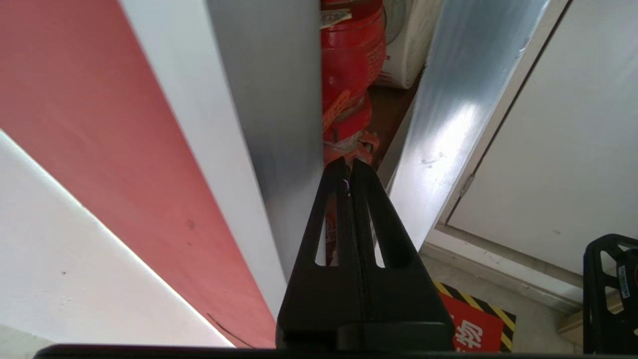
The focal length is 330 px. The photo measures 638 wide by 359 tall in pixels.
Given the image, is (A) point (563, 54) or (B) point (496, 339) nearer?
(A) point (563, 54)

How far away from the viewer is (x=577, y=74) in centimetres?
58.5

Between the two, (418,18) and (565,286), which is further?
(565,286)

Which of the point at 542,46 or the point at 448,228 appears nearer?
the point at 542,46

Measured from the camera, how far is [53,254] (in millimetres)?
268

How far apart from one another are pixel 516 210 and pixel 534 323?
62.5 cm

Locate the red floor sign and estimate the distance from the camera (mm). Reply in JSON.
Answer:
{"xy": [470, 329], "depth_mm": 1293}

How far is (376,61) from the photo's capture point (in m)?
0.304

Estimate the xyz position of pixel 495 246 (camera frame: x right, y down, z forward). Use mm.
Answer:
(694, 244, 1271)

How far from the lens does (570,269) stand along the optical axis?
44.65 inches

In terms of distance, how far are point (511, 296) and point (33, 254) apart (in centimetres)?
160.6

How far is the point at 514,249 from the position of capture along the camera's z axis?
1.199 metres

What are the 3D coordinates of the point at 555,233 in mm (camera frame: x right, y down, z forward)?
(758, 157, 1032)

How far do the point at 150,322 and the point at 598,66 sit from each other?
810 mm

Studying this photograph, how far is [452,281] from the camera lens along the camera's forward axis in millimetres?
1412

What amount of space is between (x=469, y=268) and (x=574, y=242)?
47.9 centimetres

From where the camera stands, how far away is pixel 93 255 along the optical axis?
0.987 ft

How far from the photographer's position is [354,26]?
0.274m
